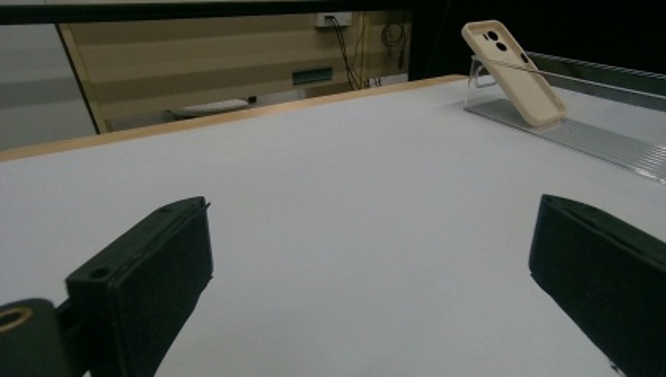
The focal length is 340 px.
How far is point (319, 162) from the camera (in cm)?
34.3
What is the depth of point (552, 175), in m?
0.325
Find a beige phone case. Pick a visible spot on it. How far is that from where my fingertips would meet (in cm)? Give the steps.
Where the fingertips would meet: at (362, 211), depth ≈ 11.4 cm
Beige phone case: at (512, 69), depth ≈ 46.0 cm
Ahead = object depth − fingertip depth = 46.0 − 11.4 = 34.6 cm
Right of the fingertips ≈ 23.4 cm
Down from the fingertips ≈ -16.9 cm
Straight-line distance = √(ahead² + right² + down²) = √(34.6² + 23.4² + (-16.9)²) = 45.1 cm
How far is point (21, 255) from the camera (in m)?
0.224
